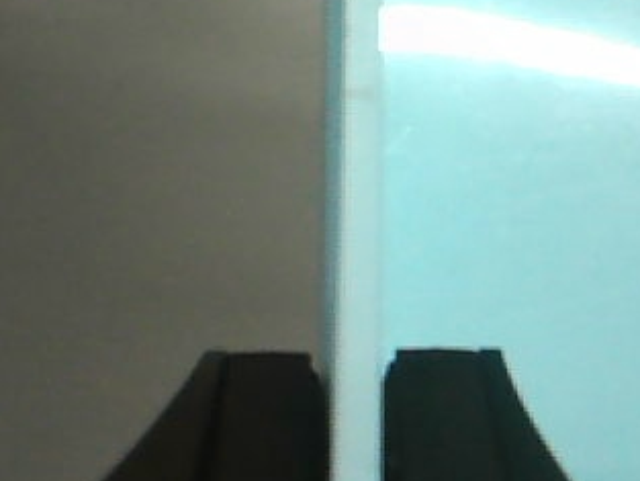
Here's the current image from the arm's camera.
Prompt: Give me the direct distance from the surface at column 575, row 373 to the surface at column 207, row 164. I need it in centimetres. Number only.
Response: 129.1

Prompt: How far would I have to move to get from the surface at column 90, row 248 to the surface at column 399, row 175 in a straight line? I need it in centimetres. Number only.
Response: 116.7

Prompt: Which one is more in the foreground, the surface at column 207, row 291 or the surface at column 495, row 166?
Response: surface at column 495, row 166

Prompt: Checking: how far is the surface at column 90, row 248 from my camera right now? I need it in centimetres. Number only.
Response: 134.4

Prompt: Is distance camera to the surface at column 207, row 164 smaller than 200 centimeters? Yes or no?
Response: yes

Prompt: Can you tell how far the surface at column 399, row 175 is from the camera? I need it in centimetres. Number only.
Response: 22.2

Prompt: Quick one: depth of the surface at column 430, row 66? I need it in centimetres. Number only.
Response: 22.1

